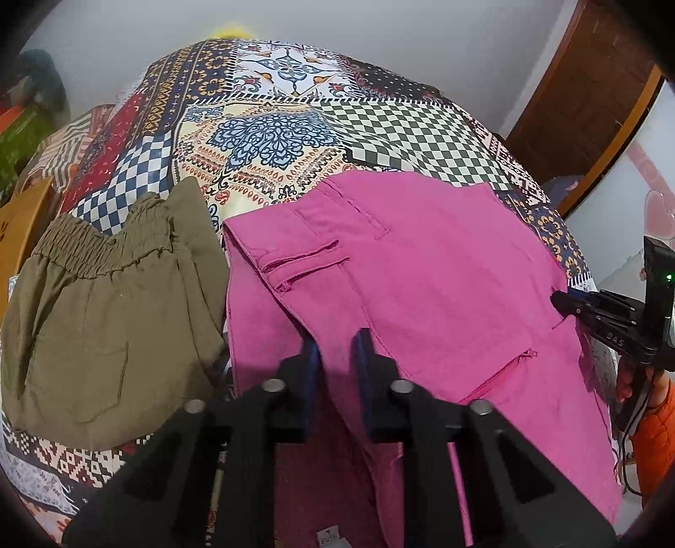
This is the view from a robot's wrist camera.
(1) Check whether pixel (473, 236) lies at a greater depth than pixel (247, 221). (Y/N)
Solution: Y.
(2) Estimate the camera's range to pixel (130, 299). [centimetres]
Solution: 13.1 cm.
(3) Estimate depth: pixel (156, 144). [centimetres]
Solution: 20.9 cm, roughly.
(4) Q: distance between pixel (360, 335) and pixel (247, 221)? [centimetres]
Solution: I'd say 10.1 cm.
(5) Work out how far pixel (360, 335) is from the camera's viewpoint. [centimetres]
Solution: That's 10.9 cm.
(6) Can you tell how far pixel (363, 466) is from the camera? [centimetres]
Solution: 8.6 cm, roughly.
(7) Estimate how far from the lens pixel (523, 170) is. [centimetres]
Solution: Somewhere near 33.3 cm.
